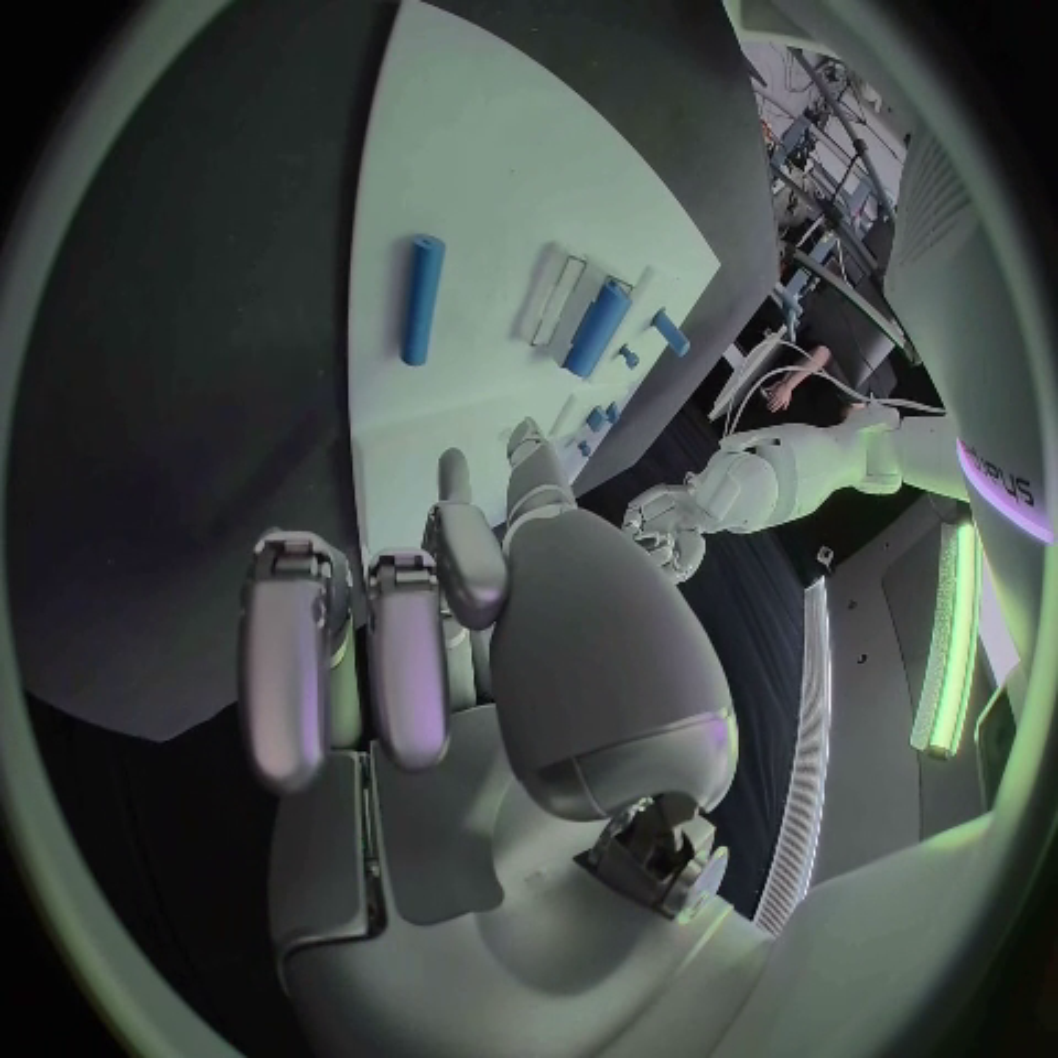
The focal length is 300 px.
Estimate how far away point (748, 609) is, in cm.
155.7
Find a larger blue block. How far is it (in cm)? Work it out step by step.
Pixel: (598, 329)
Edge pixels: (572, 371), (621, 285)
Size in the image = √((621 − 572)² + (371 − 285)²) = 99 px
Physical size ≈ 6.1 cm
Distance from the camera = focal length × physical size / size in the image = 300 × 6.1 / 99 = 18.5 cm
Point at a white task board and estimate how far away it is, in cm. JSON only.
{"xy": [510, 199], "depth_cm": 10.7}
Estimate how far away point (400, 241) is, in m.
0.095
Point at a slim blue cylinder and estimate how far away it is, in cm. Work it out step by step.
Pixel: (422, 298)
Edge pixels: (414, 365), (430, 236)
Size in the image = √((430 − 414)² + (365 − 236)²) = 130 px
Physical size ≈ 4.9 cm
Distance from the camera = focal length × physical size / size in the image = 300 × 4.9 / 130 = 11.3 cm
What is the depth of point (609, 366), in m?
0.288
